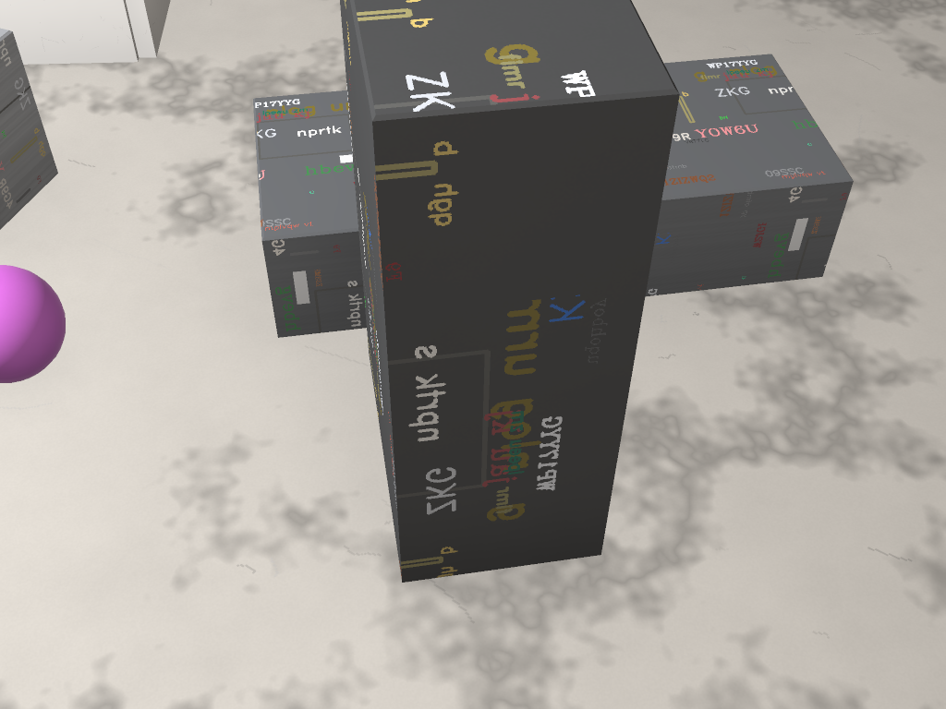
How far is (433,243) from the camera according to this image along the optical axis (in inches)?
9.41

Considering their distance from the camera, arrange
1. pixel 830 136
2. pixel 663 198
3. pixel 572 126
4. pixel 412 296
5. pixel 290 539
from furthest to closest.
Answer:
pixel 830 136, pixel 663 198, pixel 290 539, pixel 412 296, pixel 572 126

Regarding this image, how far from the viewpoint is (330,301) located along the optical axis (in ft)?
1.292

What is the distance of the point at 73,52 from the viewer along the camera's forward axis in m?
0.519

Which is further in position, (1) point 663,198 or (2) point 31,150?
(2) point 31,150

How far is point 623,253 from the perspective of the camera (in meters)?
0.251

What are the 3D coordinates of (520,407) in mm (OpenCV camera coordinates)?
(12, 13, 284)

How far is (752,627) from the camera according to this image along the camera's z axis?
0.326 metres

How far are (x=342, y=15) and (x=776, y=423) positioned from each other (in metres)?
0.196

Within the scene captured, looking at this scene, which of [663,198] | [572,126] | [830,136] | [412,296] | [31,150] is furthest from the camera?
[830,136]

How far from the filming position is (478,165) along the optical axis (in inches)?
8.90

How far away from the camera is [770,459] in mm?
368

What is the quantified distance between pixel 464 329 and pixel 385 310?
2.0 centimetres

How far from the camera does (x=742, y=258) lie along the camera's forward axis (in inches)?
16.27

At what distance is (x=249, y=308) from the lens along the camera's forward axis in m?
0.414

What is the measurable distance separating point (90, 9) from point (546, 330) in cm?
34.0

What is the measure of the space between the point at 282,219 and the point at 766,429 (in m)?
0.177

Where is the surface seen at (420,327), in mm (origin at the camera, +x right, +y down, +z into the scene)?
(-12, -6, 257)

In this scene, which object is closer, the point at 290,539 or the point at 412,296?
the point at 412,296

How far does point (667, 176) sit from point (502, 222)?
17.1cm

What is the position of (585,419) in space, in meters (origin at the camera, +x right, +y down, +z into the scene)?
(0.029, 0.017, 0.292)

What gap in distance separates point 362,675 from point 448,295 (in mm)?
123

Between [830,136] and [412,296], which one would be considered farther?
[830,136]
